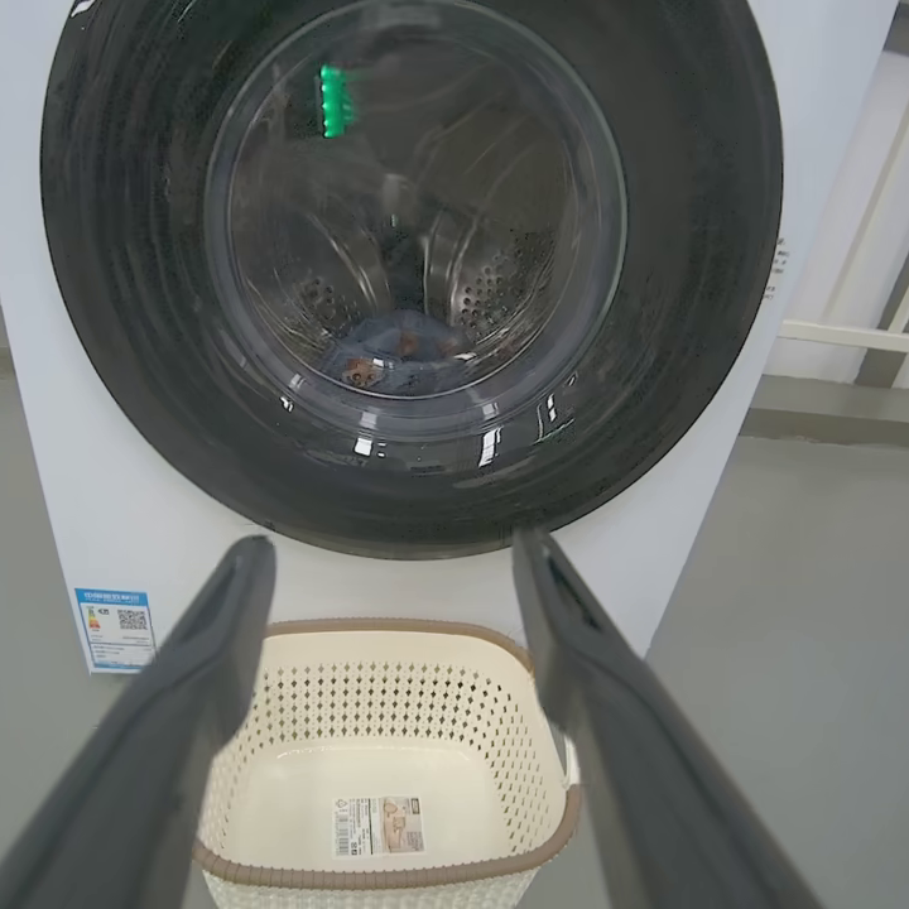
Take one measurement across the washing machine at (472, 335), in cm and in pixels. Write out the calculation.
Real size ≈ 58.2 cm
Endpoints: (9, 335), (773, 335)
Size in pixels = 773 - 9 = 764 px
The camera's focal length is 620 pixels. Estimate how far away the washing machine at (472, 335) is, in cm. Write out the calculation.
Depth = focal length * real size / size in pixels = 620 * 58.2 / 764 = 47.2 cm
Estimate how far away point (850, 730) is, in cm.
66.1
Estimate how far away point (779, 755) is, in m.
0.62
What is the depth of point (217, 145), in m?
0.40
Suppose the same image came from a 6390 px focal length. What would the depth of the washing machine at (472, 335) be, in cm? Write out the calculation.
Depth = focal length * real size / size in pixels = 6390 * 58.2 / 764 = 486.8 cm
